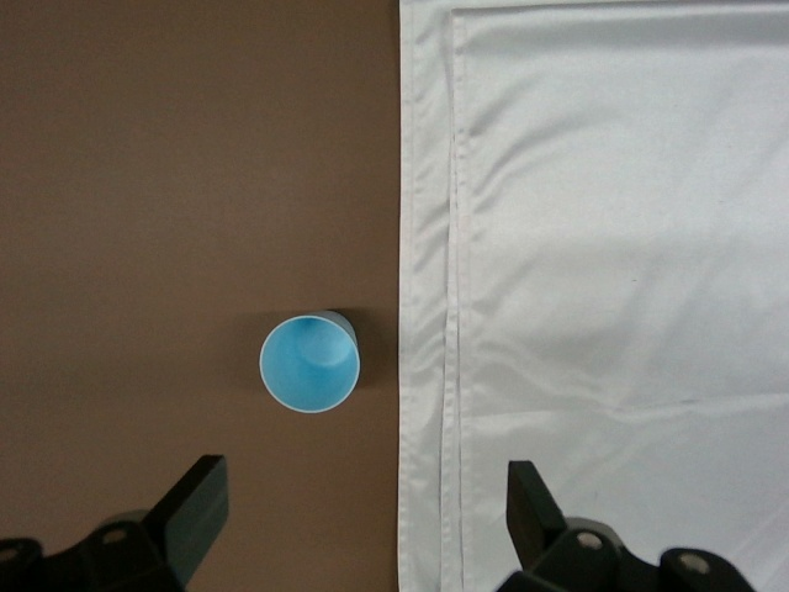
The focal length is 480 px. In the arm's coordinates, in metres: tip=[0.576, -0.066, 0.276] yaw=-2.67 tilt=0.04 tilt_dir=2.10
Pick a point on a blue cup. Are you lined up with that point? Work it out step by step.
Blue cup: at (311, 366)
Going straight down, the gripper lands at: (386, 330)
Gap right in the picture ≈ -0.070 m
Gap up in the picture ≈ -0.033 m
Picture right, in the arm's axes = (cos(yaw), sin(yaw)) = (cos(-2.67), sin(-2.67)) = (-0.891, -0.454)
Picture up, in the arm's axes = (-sin(yaw), cos(yaw)) = (0.454, -0.891)
Move = gap right × picture right + gap up × picture up = -0.070 × (-0.891, -0.454) + (-0.033) × (0.454, -0.891) = (0.047, 0.061) m
New position = tip + move = (0.576, -0.066) + (0.047, 0.061) = (0.623, -0.005) m
Length of the move = √(0.047² + 0.061²) = 0.077 m
Lined up (within 0.02 m)? 0.077 ≥ 0.02, so no
